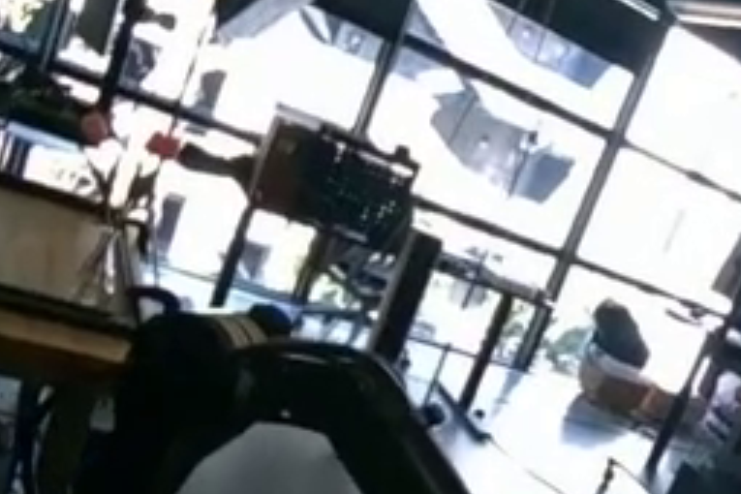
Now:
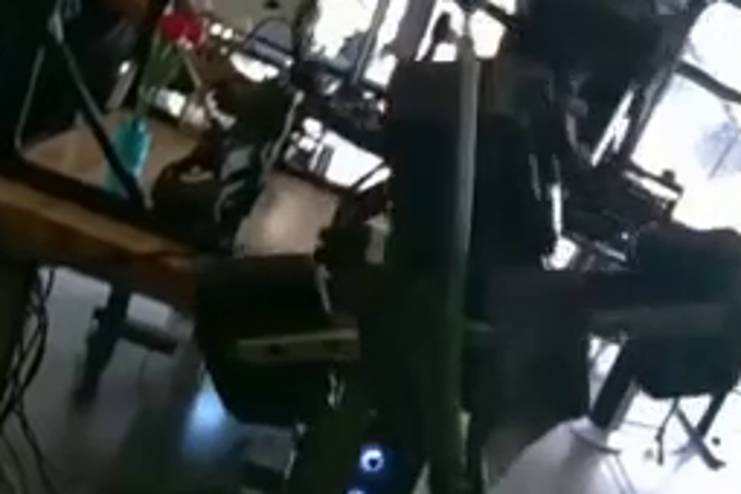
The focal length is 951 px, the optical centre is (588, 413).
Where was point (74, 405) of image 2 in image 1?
out of view
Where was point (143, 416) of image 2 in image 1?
out of view
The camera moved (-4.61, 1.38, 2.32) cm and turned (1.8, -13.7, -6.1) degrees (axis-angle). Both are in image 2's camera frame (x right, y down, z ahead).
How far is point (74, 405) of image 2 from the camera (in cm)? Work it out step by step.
In image 1: out of view, so can't triangulate
Depth ≈ 228.4 cm
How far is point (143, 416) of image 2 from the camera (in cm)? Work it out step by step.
In image 1: out of view, so can't triangulate
Depth ≈ 239.1 cm
